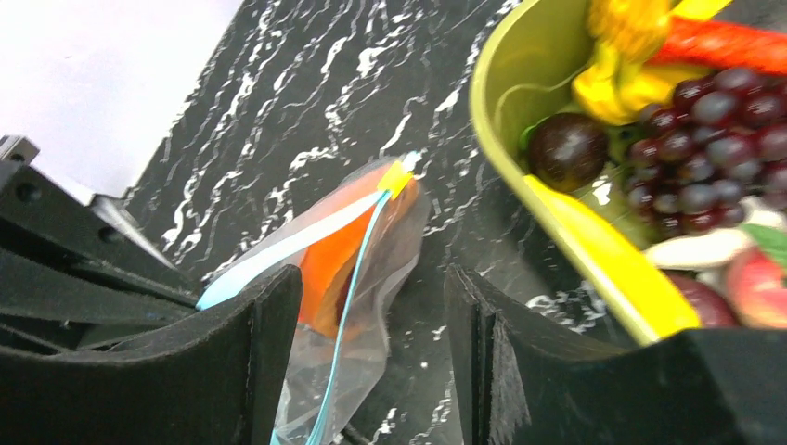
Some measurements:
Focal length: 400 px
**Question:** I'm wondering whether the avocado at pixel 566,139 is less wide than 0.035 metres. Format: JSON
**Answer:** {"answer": false}

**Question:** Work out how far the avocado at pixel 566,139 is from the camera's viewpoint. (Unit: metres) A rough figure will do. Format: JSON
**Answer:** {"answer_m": 0.31}

